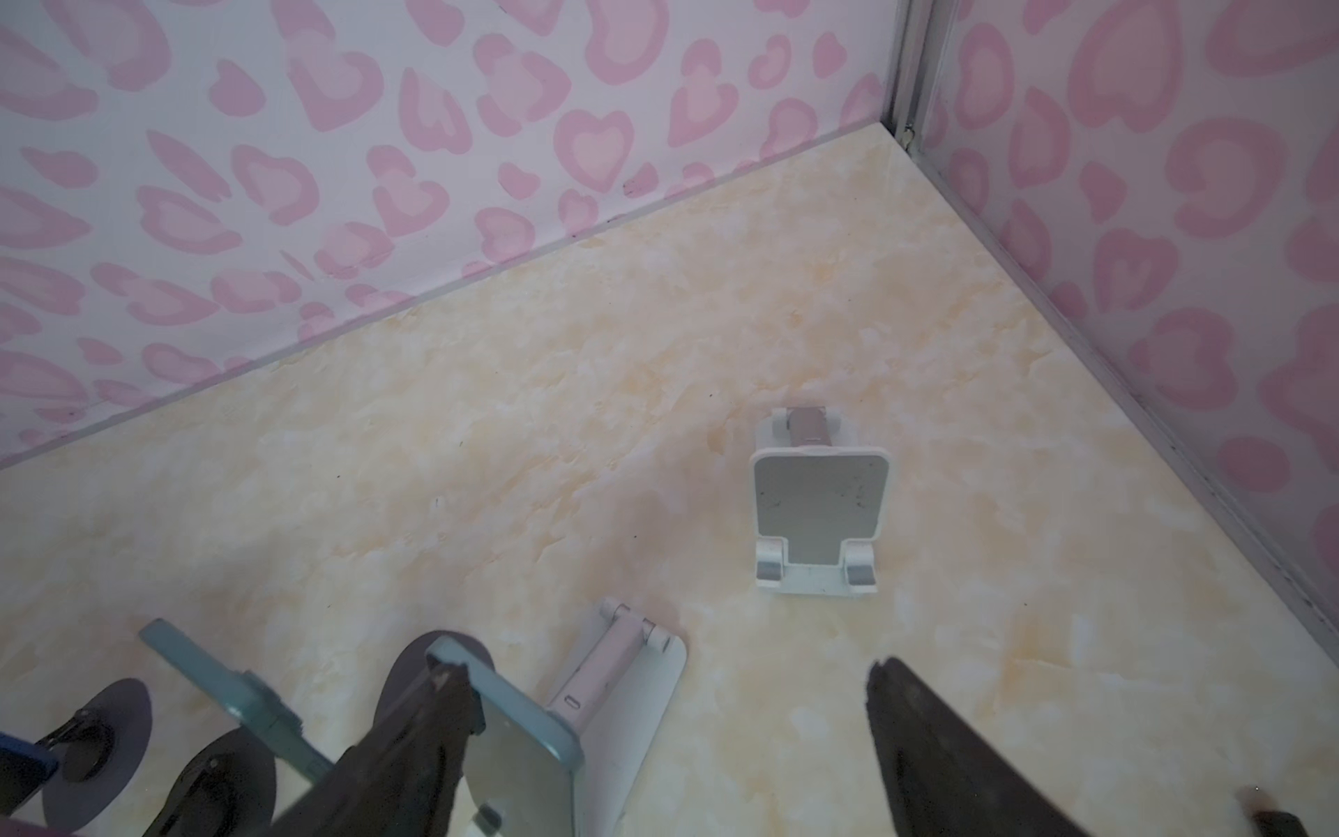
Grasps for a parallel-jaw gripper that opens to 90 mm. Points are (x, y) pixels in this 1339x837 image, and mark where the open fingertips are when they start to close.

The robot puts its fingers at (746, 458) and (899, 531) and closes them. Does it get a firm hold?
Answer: No

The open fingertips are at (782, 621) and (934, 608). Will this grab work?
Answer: No

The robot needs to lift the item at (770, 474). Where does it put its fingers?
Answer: [[738, 495], [902, 490]]

